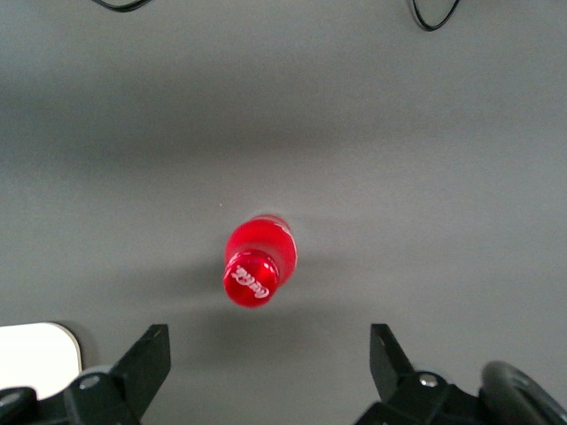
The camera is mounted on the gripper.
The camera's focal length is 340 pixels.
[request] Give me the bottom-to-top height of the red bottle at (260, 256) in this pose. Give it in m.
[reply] It's 0.184 m tall.
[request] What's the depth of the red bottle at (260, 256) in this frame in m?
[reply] Looks like 0.170 m.
